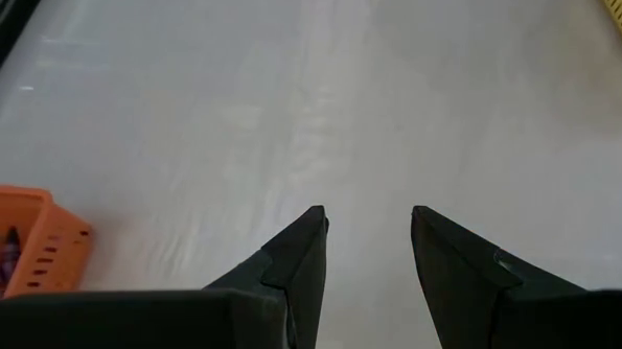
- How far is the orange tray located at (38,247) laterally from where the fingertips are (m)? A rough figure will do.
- 0.20 m left, more or less.
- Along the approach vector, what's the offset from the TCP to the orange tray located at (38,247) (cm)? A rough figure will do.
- 8 cm along the approach axis.
